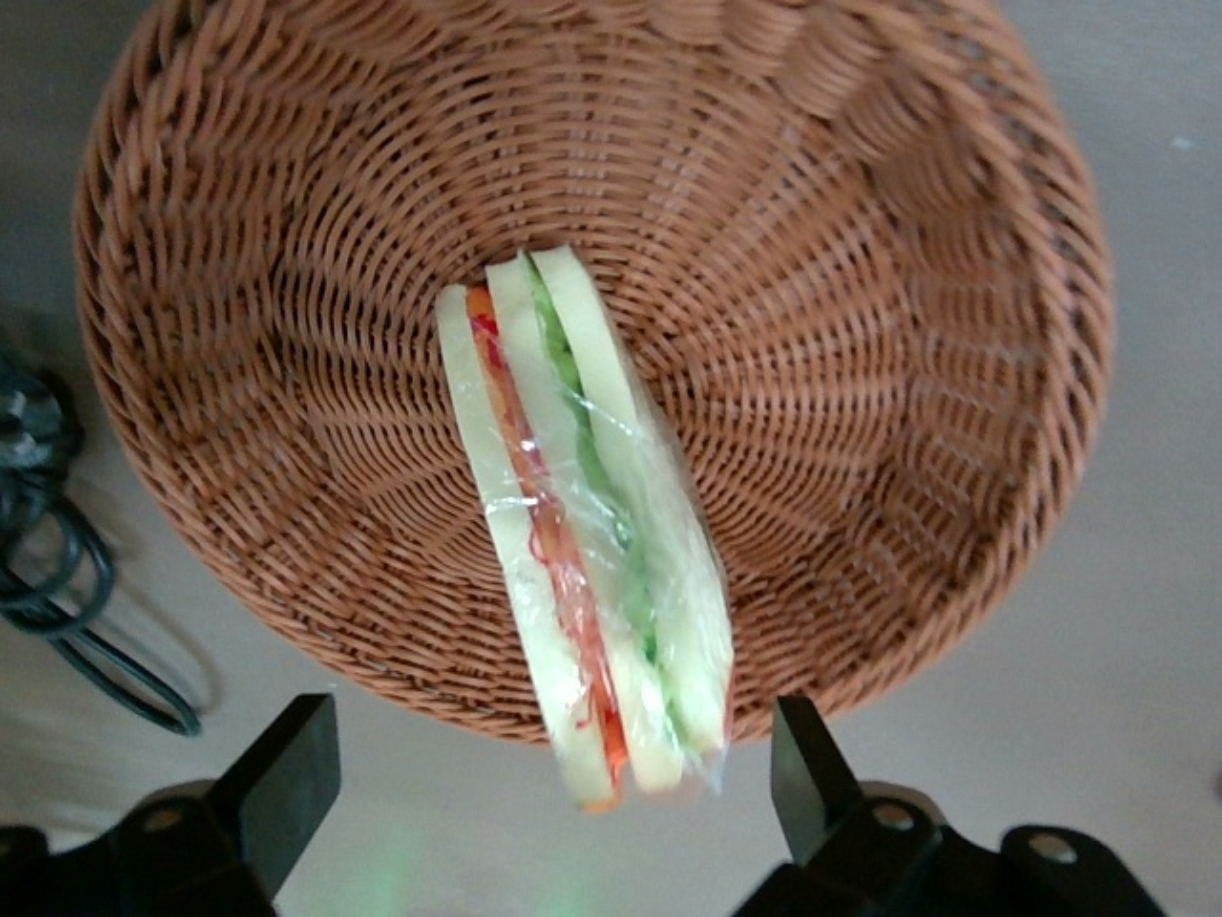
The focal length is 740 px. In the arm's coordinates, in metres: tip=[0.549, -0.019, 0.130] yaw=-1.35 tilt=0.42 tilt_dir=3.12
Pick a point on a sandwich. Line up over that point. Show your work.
Sandwich: pixel (585, 539)
Where the gripper would land: (584, 589)
Offset right in the picture ~ 0.000 m
Offset up in the picture ~ 0.009 m
Picture right, in the arm's axes = (cos(yaw), sin(yaw)) = (cos(-1.35), sin(-1.35)) = (0.219, -0.976)
Picture up, in the arm's axes = (-sin(yaw), cos(yaw)) = (0.976, 0.219)
Move = offset right * picture right + offset up * picture up = 0.000 * (0.219, -0.976) + 0.009 * (0.976, 0.219) = (0.009, 0.002) m
Target = tip + move = (0.549, -0.019) + (0.009, 0.002) = (0.558, -0.017) m
Length of the move = sqrt(0.009**2 + 0.002**2) = 0.009 m
Lined up before the move (within 0.02 m)? 0.009 < 0.02, so yes
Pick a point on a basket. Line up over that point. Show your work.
Basket: pixel (871, 287)
Where the gripper would land: (584, 589)
Offset right in the picture ~ 0.079 m
Offset up in the picture ~ 0.056 m
Picture right, in the arm's axes = (cos(yaw), sin(yaw)) = (cos(-1.35), sin(-1.35)) = (0.219, -0.976)
Picture up, in the arm's axes = (-sin(yaw), cos(yaw)) = (0.976, 0.219)
Move = offset right * picture right + offset up * picture up = 0.079 * (0.219, -0.976) + 0.056 * (0.976, 0.219) = (0.072, -0.065) m
Target = tip + move = (0.549, -0.019) + (0.072, -0.065) = (0.621, -0.084) m
Length of the move = sqrt(0.072**2 + (-0.065)**2) = 0.097 m
Lined up before the move (within 0.02 m)? 0.097 >= 0.02, so no
